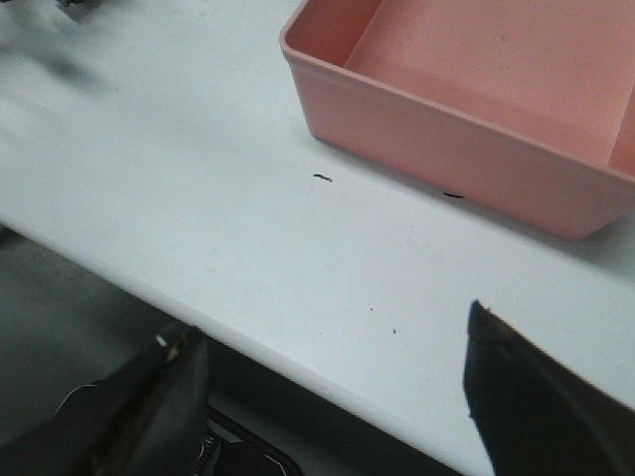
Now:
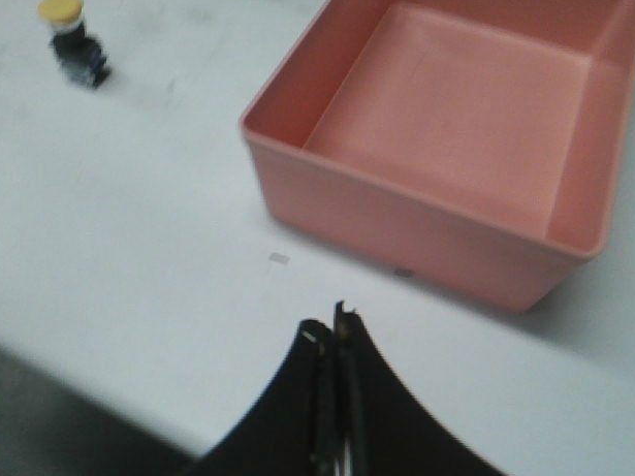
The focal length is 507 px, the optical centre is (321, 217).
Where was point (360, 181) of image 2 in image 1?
[411, 101]
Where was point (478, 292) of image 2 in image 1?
[532, 219]
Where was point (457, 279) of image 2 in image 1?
[511, 205]
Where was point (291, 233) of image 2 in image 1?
[334, 155]
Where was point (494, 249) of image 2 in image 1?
[555, 175]
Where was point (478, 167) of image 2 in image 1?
[540, 81]
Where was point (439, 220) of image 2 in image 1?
[496, 144]
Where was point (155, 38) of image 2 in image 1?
out of view
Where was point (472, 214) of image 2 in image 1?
[535, 138]
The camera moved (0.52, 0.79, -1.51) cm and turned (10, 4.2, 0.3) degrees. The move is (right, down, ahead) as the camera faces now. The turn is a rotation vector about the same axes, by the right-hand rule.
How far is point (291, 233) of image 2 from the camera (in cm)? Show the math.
Same point in image 1: (334, 155)
Lens distortion: small
Corrected for the turn = (334, 155) rotated by (-10, -4.2, -0.3) degrees = (297, 244)
Shift in y = 244 - 233 = 11 px
Pixels from centre = 244 - 217 = 27 px
Depth = (focal length · move down - pixels from centre · move ahead) / shift = (507 · 0.79 - 27 · (-1.51)) / 11 = (400.53 - (-40.77)) / 11 = 441.3 / 11 = 40.1 cm
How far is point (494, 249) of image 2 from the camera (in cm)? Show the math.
Same point in image 1: (555, 175)
Lens distortion: small
Corrected for the turn = (555, 175) rotated by (-10, -4.2, -0.3) degrees = (511, 263)
Shift in x = 511 - 494 = 17 px
Pixels from centre = 511 - 321 = 190 px
Depth = (focal length · move right - pixels from centre · move ahead) / shift = (507 · 0.52 - 190 · (-1.51)) / 17 = (263.64 - (-286.9)) / 17 = 550.54 / 17 = 32.4 cm
